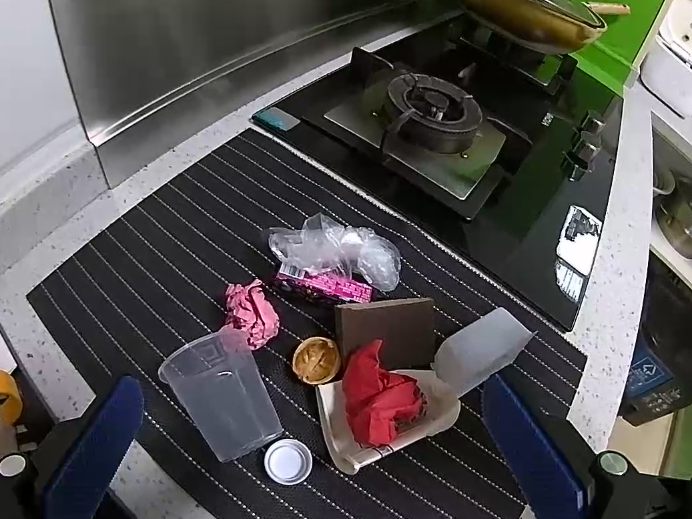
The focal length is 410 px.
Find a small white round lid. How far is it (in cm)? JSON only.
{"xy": [287, 460], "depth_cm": 25.9}
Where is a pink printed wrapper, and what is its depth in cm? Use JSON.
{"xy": [323, 285], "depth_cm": 30.9}
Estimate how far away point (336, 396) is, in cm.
27.4
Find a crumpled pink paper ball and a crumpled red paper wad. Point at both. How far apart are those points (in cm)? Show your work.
Crumpled pink paper ball: at (253, 313), depth ~ 28.5 cm
Crumpled red paper wad: at (380, 402), depth ~ 23.5 cm
Offset across the image ~ 9.5 cm
Depth offset = 28.5 - 23.5 = 5.0 cm
Distance = sqrt(offset across the image**2 + depth offset**2) = sqrt(9.5**2 + 5.0**2) = 10.7 cm
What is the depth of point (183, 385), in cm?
23.5
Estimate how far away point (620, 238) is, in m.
0.428
